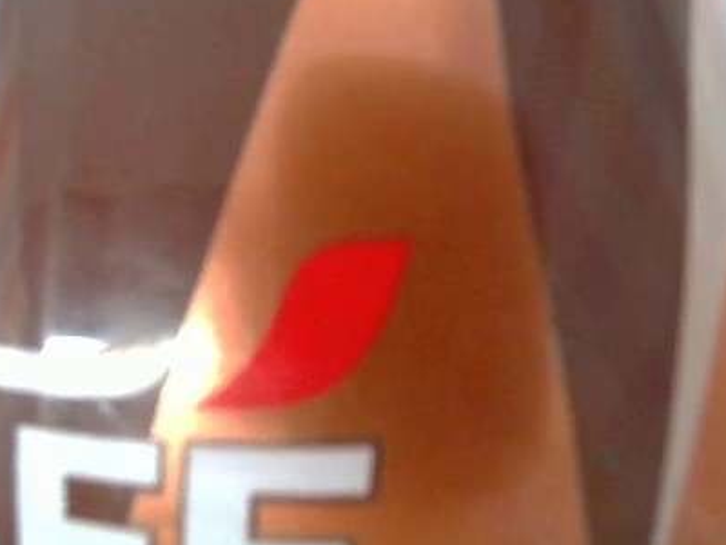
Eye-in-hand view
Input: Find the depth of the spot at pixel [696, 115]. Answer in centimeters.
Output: 5.9 centimeters, roughly.
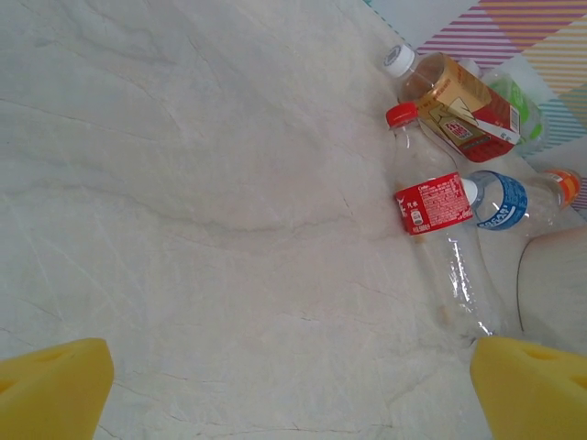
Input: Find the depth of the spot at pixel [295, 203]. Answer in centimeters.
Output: 30.9 centimeters, roughly.
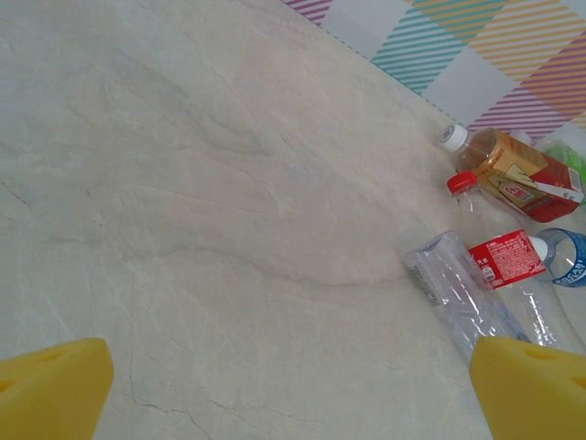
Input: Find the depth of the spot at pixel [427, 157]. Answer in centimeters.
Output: 45.1 centimeters, roughly.
